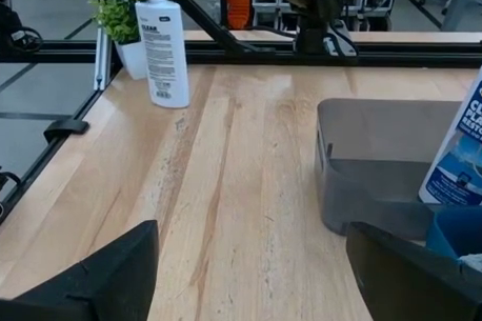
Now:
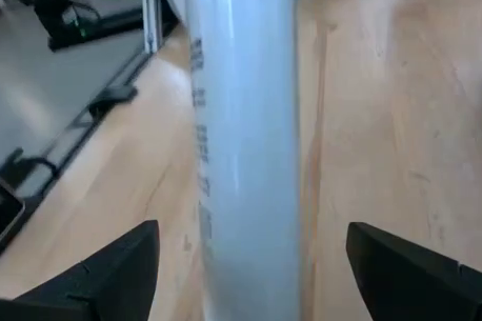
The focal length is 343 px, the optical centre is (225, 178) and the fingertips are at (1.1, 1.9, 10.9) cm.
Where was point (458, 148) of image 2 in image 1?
[289, 204]
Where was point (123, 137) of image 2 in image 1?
[80, 164]
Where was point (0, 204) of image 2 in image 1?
out of view
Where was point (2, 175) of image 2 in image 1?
out of view
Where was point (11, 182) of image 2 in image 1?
out of view
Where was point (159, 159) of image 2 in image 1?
[111, 185]
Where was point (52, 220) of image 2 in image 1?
[25, 222]
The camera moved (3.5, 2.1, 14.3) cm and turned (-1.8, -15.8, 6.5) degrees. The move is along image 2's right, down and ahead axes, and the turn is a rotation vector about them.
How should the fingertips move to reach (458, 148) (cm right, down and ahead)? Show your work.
Match in image 1: (289, 204)
Lens distortion: small
With the camera's turn undone = (289, 204) rotated by (1.8, 15.8, -6.5) degrees = (397, 181)
Disparity in x = 397 − 458 = -61 px
Pixels from centre = 397 − 225 = 172 px
Depth = (focal length × move right − pixels from centre × move ahead) / disparity = (343 × 3.5 − 172 × 14.3) / (-61) = (1200.5 − 2459.6) / (-61) = -1259.1 / (-61) = 20.6 cm
Right of the camera = (x − centre x) × depth / focal length = (458 − 225) × 20.6 / 343 = 14.0 cm
Down from the camera = (y − centre y) × depth / focal length = (148 − 178) × 20.6 / 343 = -1.8 cm
Offset = (right, down, depth) − fingertips = (14.0, -1.8, 20.6) − (1.1, 1.9, 10.9) = (12.9, -3.7, 9.7) cm
Between the fingers? no
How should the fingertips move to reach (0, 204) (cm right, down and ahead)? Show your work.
Match in image 1: out of view, so can't triangulate
Depth ≈ 25.7 cm
Right of the camera ≈ -17.1 cm
Down from the camera ≈ 2.0 cm
Offset = (right, down, depth) − fingertips = (-17.1, 2.0, 25.7) − (1.1, 1.9, 10.9) = (-18.2, 0.1, 14.8) cm
Between the fingers? no
